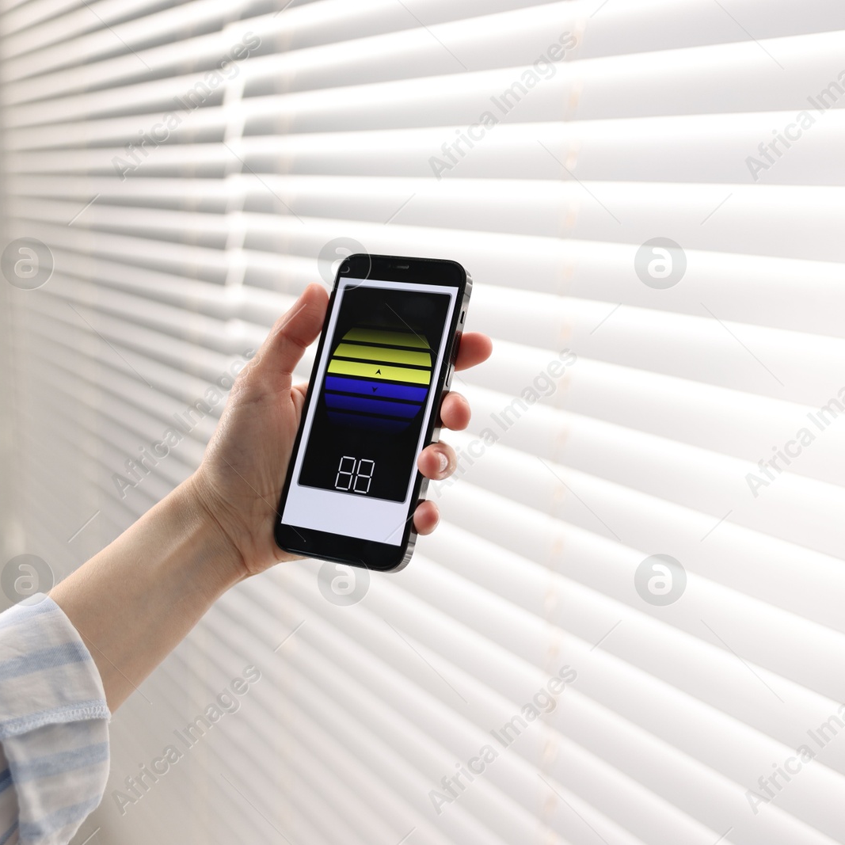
| the black smartphone at (373, 411) range from camera (cm) | 42.4 |
| the spot at (353, 157) range from camera (cm) | 51.9 |
| the spot at (69, 683) range from camera (cm) | 37.3 |
| the spot at (224, 153) range from camera (cm) | 62.5 |
| the spot at (362, 307) range from camera (cm) | 43.3 |
| the spot at (224, 153) / the black smartphone at (373, 411) distance (cm) | 30.0 |
